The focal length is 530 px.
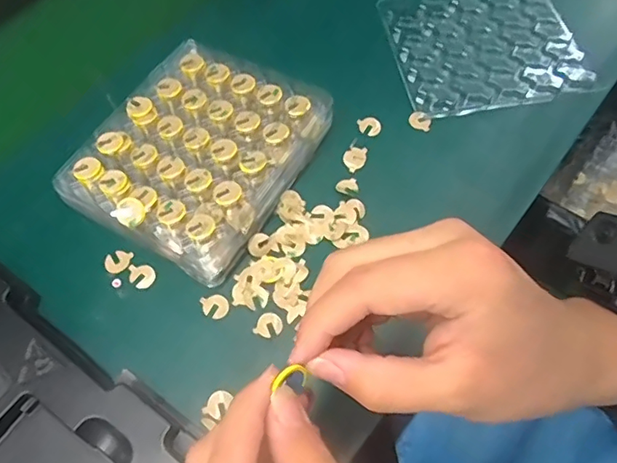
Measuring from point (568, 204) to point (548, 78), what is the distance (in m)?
0.296

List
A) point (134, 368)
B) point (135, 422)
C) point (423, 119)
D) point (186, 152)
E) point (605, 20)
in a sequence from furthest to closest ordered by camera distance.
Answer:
point (605, 20) → point (423, 119) → point (186, 152) → point (134, 368) → point (135, 422)

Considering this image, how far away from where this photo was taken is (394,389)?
8.87 inches

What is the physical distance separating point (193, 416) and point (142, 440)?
0.118 ft

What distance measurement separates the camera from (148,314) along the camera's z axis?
37.5 cm

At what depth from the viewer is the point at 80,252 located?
0.396 m

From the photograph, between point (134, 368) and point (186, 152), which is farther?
point (186, 152)

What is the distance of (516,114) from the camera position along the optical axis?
1.527 ft

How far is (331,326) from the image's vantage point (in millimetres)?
225

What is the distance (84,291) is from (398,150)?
0.272 metres

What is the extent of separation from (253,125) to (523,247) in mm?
339

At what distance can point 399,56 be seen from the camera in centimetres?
48.8

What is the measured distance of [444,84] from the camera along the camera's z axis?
46.7cm

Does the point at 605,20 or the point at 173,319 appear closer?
the point at 173,319

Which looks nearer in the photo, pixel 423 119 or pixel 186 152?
pixel 186 152

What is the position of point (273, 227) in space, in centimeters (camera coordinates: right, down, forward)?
(-2.8, -0.3, 42.1)

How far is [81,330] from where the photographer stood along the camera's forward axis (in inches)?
14.46

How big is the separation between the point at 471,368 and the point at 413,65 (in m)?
0.326

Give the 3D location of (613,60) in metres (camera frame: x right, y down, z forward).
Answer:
(0.274, -0.153, 0.484)

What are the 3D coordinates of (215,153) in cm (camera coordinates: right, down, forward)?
(-6.9, -5.8, 39.5)

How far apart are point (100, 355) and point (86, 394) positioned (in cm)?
3.5

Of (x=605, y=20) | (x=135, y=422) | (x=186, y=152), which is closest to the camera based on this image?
(x=135, y=422)

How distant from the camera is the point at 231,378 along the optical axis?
35.6cm
